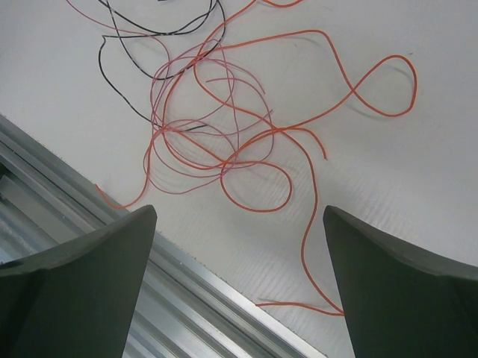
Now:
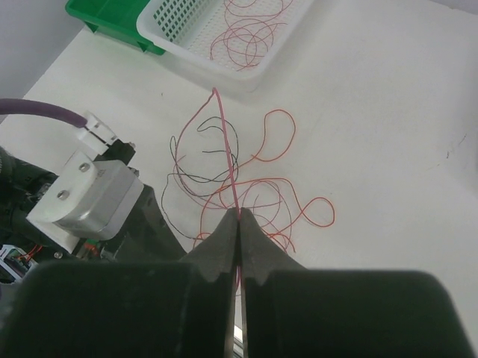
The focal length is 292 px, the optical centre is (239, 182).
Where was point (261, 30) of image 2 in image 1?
out of view
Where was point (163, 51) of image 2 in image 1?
out of view
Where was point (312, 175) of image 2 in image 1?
[373, 18]
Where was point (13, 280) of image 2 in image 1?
out of view
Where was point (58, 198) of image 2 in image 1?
moved
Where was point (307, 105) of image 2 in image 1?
out of view
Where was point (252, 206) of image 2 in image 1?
[257, 89]
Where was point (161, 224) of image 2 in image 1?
moved
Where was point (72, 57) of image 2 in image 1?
out of view
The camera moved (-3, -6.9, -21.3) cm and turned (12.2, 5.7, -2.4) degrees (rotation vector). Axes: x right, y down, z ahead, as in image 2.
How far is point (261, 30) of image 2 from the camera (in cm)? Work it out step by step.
In image 1: out of view, so can't triangulate
Depth ≈ 59.7 cm
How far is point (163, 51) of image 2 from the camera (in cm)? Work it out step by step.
In image 1: out of view, so can't triangulate
Depth ≈ 62.0 cm
